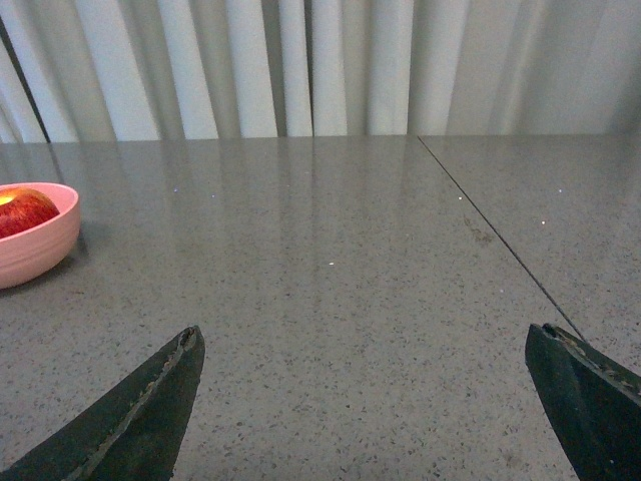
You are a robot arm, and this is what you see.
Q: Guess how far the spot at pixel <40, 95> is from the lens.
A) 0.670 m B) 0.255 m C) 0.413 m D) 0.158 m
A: A)
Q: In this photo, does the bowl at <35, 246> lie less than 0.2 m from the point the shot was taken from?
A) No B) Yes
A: A)
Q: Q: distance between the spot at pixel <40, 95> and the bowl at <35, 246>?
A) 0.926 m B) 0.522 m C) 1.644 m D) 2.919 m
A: B)
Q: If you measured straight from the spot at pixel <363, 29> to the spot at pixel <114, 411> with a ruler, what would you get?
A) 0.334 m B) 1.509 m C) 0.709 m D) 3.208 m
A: C)
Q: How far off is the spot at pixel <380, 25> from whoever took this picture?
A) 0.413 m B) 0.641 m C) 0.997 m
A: B)
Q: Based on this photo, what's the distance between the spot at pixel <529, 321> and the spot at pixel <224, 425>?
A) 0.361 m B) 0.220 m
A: B)
